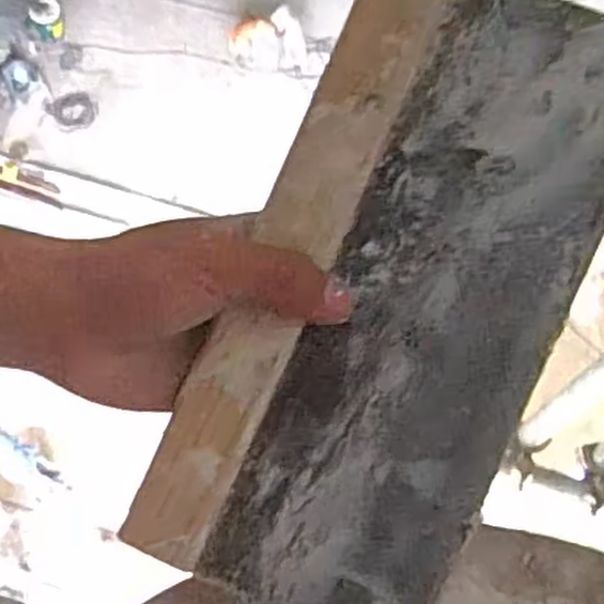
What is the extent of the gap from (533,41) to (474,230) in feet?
0.24

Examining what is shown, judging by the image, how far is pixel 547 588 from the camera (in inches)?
16.85

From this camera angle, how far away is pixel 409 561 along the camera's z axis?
0.28 meters

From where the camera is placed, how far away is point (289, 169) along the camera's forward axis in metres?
0.29

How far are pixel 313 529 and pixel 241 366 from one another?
0.215ft

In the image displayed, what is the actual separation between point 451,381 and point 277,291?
0.07 m

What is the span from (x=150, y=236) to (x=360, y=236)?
0.255 ft

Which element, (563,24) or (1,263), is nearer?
(1,263)

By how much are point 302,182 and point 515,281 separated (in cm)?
8.5

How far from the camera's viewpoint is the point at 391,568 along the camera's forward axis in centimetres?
27.7

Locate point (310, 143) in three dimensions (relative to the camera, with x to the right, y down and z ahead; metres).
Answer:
(0.003, -0.057, 0.293)

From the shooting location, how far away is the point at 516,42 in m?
0.30

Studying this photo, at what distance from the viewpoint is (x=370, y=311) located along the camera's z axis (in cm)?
29.2

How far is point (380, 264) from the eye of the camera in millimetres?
295

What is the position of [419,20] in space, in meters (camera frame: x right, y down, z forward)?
(0.042, -0.102, 0.298)

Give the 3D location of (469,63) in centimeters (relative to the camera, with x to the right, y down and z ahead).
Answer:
(6.2, -8.8, 30.3)

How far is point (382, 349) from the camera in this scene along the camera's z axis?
0.952ft

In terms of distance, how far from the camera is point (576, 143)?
0.964ft

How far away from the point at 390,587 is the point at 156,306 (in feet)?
0.43
